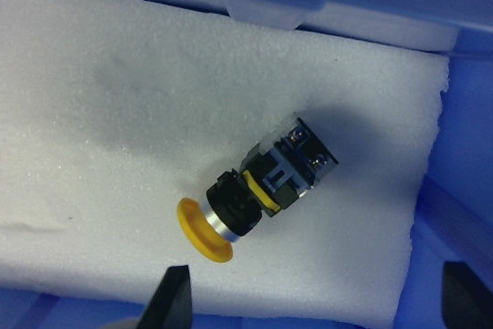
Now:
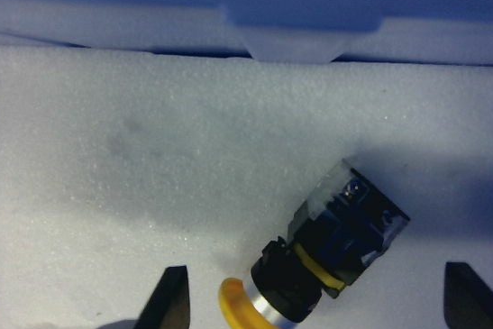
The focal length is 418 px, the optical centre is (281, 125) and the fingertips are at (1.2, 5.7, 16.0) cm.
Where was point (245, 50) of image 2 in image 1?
[224, 8]
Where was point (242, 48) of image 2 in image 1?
[222, 6]
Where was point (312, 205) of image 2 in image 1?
[263, 144]
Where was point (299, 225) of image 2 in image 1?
[251, 158]
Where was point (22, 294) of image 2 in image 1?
[2, 195]
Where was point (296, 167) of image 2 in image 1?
[255, 114]
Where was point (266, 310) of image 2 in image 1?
[215, 222]
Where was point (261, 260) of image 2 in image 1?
[216, 185]
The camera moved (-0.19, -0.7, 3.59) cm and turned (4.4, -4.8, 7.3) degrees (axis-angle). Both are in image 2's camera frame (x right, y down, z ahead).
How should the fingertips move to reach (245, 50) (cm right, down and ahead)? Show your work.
Same point in image 1: (224, 8)
Lens distortion: small
Corrected for the turn = (224, 8) rotated by (-4.4, 4.8, -7.3) degrees = (248, 48)
Parallax in x = 248 - 245 = 3 px, too small to triangulate
Depth ~ 16.9 cm
Right of the camera = (x - centre x) * depth / focal length = (245 - 281) * 16.9 / 418 = -1.5 cm
Down from the camera = (y - centre y) * depth / focal length = (50 - 125) * 16.9 / 418 = -3.0 cm
From the fingertips = (right, down, depth) - fingertips = (-1.5, -3.0, 16.9) - (1.2, 5.7, 16.0) = (-2.7, -8.7, 0.9) cm
Would closing now pinch that exact spot? no
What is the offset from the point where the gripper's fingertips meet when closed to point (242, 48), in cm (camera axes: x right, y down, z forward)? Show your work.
Same point in image 1: (222, 6)
Lens distortion: small
Corrected for the turn = (222, 6) rotated by (-4.4, 4.8, -7.3) degrees = (246, 47)
Parallax in x = 246 - 242 = 4 px, too small to triangulate
Depth ~ 16.4 cm
Right of the camera = (x - centre x) * depth / focal length = (242 - 281) * 16.4 / 418 = -1.5 cm
Down from the camera = (y - centre y) * depth / focal length = (48 - 125) * 16.4 / 418 = -3.0 cm
From the fingertips = (right, down, depth) - fingertips = (-1.5, -3.0, 16.4) - (1.2, 5.7, 16.0) = (-2.7, -8.7, 0.4) cm
Would closing now pinch that exact spot? no
